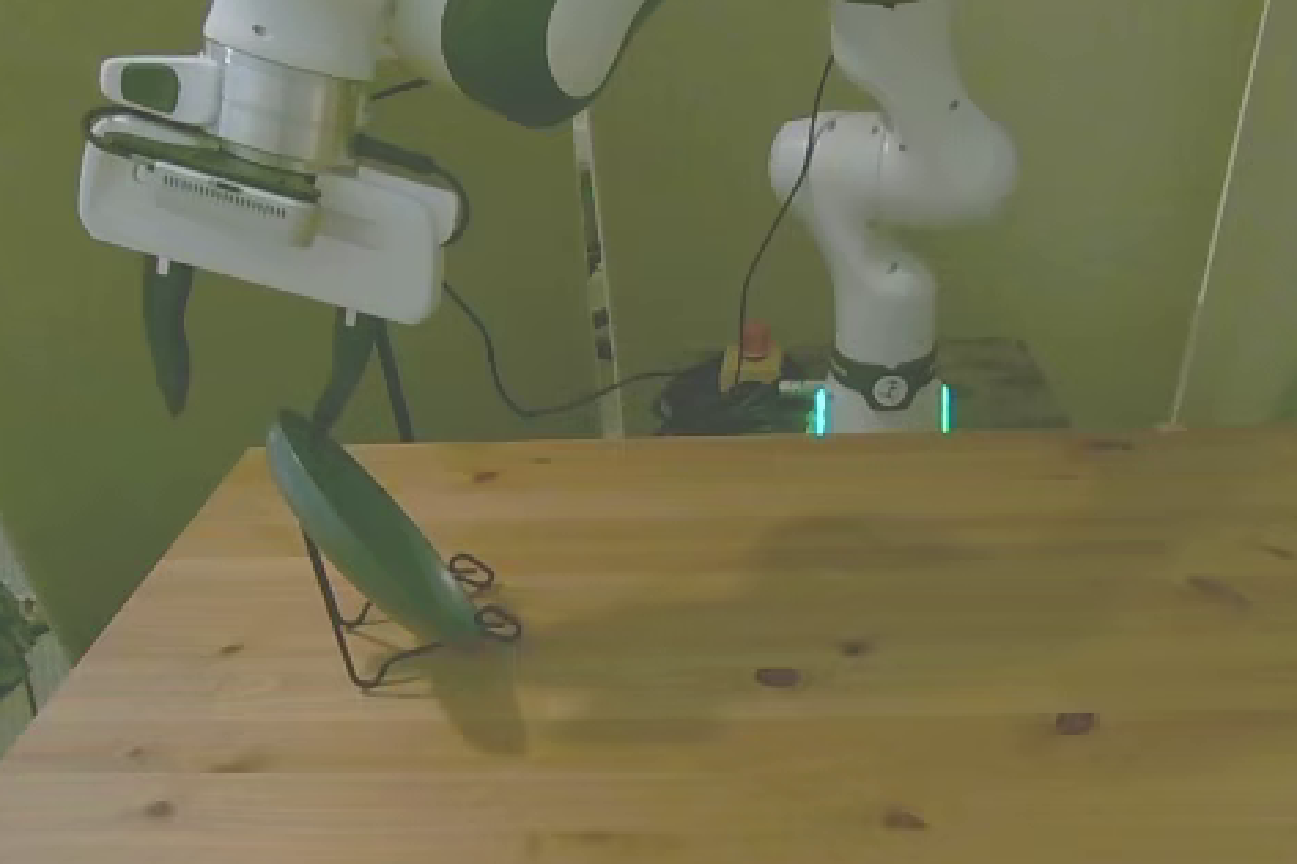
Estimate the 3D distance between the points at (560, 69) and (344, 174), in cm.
13.5
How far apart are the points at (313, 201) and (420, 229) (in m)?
0.061
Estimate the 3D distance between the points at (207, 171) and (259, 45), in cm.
8.7
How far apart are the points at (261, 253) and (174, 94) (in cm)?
9.0
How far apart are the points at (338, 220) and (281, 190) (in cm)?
3.4
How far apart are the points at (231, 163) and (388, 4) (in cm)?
12.3
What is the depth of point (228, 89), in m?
0.549
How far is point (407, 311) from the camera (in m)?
0.621
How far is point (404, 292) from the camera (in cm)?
61.6
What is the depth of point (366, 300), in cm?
61.9
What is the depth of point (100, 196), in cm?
59.3
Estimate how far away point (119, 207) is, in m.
0.596
